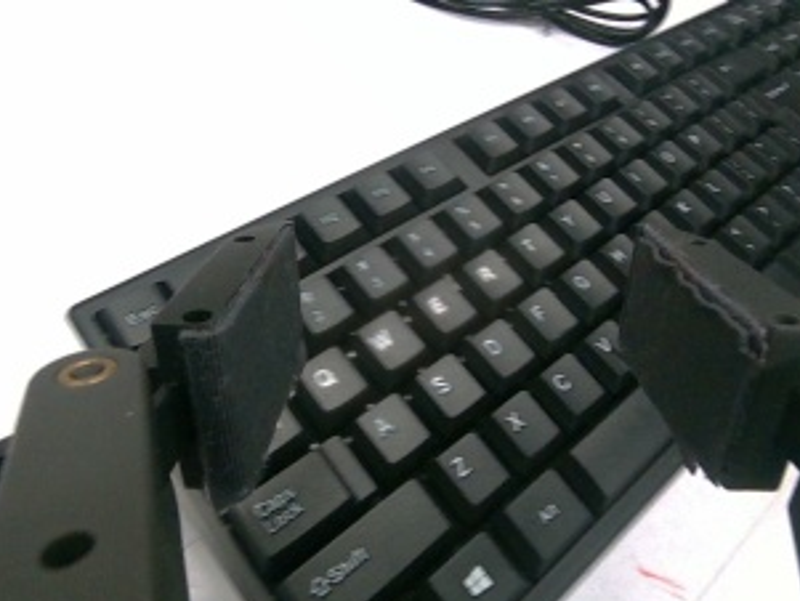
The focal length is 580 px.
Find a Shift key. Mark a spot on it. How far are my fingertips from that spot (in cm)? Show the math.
Where the fingertips would meet: pixel (451, 294), depth ~ 10.8 cm
Shift key: pixel (341, 589), depth ~ 12.1 cm
Ahead = object depth - fingertip depth = 12.1 - 10.8 = 1.3 cm
Right of the fingertips ~ -2.2 cm
Down from the fingertips ~ 6.1 cm
Distance = sqrt(ahead**2 + right**2 + down**2) = sqrt(1.3**2 + (-2.2)**2 + 6.1**2) = 6.6 cm
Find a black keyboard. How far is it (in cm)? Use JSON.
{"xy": [772, 128], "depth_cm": 23.2}
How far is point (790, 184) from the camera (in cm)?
21.6
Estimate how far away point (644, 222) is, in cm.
18.9
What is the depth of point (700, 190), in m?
0.20
